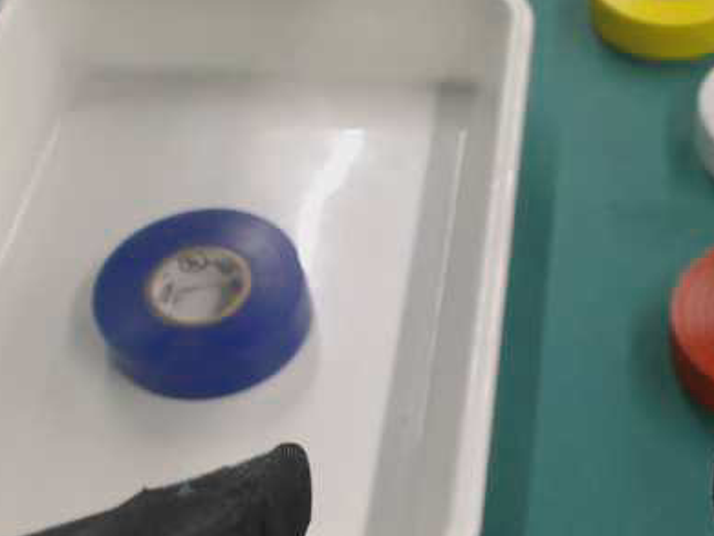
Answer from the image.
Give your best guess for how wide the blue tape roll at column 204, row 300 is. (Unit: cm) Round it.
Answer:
7
